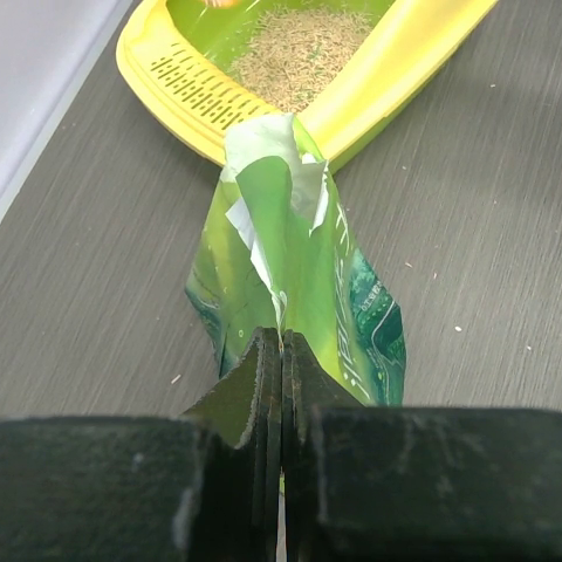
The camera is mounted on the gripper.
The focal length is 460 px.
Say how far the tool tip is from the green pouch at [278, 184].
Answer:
Straight-line range from the fingertips to the green pouch at [278, 184]: 7.4 centimetres.
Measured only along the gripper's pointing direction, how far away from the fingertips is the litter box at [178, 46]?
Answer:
The forward distance from the fingertips along the gripper's axis to the litter box at [178, 46] is 38.6 centimetres.
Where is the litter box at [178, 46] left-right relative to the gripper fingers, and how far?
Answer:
To be in line with the litter box at [178, 46], the fingertips should slide 10.3 centimetres to the left.
